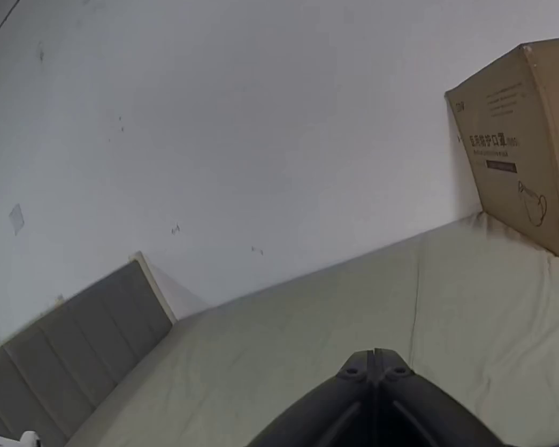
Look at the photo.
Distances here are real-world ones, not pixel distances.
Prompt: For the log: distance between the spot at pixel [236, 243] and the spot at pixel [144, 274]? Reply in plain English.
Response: Best guess: 51 cm.

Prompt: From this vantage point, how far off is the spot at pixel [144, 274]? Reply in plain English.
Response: It's about 140 cm away.

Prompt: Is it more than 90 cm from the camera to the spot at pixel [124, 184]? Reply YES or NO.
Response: YES

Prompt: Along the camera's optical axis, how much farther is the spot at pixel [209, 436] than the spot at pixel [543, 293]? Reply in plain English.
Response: Just about 10 cm.

